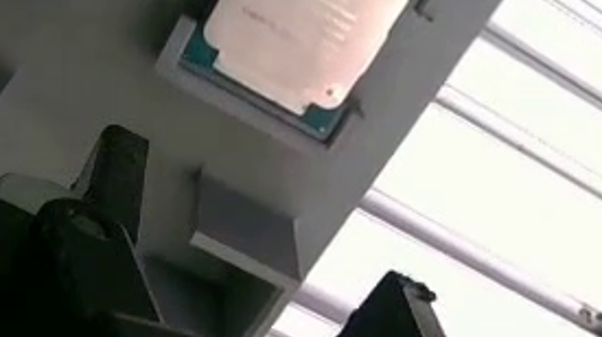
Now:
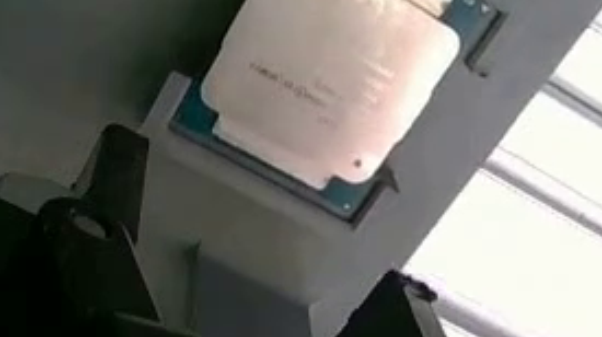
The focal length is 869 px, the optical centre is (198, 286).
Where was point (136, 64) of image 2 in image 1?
[152, 14]
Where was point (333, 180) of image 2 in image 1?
[311, 107]
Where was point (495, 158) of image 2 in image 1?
[444, 94]
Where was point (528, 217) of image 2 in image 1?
[475, 145]
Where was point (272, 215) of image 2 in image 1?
[262, 141]
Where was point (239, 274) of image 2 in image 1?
[235, 192]
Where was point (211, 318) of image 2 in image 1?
[212, 220]
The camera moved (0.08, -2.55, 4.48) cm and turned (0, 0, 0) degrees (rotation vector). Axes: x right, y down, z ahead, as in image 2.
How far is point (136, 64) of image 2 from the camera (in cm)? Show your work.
Same point in image 1: (152, 14)
Lens distortion: small
Without the rotation = (152, 14) rotated by (0, 0, 0) degrees = (152, 14)
Shift in y = 14 − 64 = -50 px
Pixels from centre = 14 − 286 = -272 px
Depth = (focal length × move down − pixels from centre × move ahead) / shift = (869 × (-2.55) − (-272) × 4.48) / (-50) = (-2215.95 − (-1218.56)) / (-50) = -997.39 / (-50) = 19.9 cm
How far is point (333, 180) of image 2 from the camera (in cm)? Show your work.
Same point in image 1: (311, 107)
Lens distortion: small
Without the rotation = (311, 107) rotated by (0, 0, 0) degrees = (311, 107)
Shift in y = 107 − 180 = -73 px
Pixels from centre = 107 − 286 = -179 px
Depth = (focal length × move down − pixels from centre × move ahead) / shift = (869 × (-2.55) − (-179) × 4.48) / (-73) = (-2215.95 − (-801.92)) / (-73) = -1414.03 / (-73) = 19.4 cm
